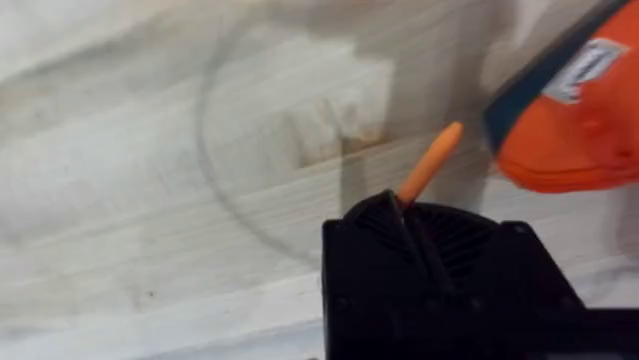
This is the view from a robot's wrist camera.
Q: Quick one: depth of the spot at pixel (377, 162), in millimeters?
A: 284 mm
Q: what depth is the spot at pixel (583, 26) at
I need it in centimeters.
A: 23.7 cm
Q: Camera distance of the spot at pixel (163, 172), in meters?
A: 0.307 m
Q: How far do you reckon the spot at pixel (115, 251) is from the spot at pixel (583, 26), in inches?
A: 16.0 in
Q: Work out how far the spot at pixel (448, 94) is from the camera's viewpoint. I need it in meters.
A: 0.263 m
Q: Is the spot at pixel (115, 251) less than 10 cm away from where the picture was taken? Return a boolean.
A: false
